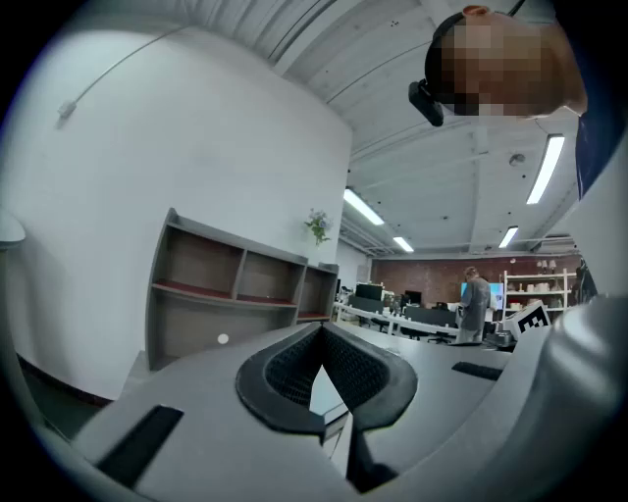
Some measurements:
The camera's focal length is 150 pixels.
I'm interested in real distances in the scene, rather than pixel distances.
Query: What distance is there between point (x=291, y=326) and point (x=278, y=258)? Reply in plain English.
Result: About 347 mm.
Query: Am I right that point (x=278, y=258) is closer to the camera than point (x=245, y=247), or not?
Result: No.
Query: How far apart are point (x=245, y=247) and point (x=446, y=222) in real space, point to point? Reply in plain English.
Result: Best guess: 3783 mm.
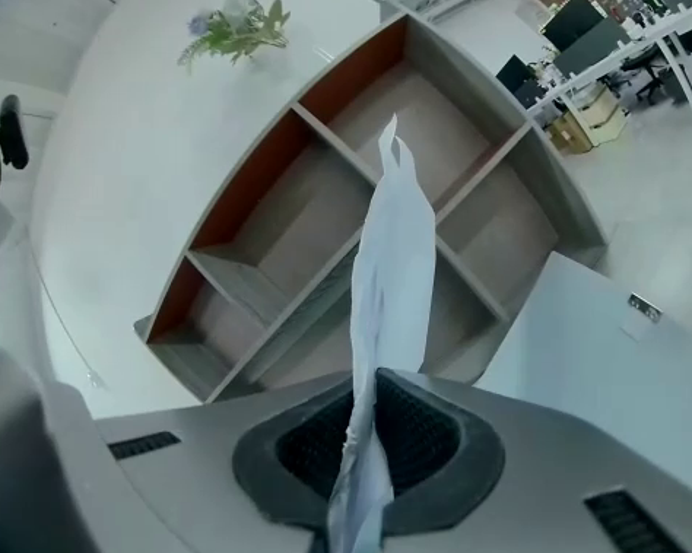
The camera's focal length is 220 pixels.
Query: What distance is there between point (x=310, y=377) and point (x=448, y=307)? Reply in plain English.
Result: About 382 mm.
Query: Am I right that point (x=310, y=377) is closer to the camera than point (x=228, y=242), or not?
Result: No.
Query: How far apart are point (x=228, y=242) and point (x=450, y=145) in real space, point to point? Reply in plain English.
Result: Best guess: 515 mm.
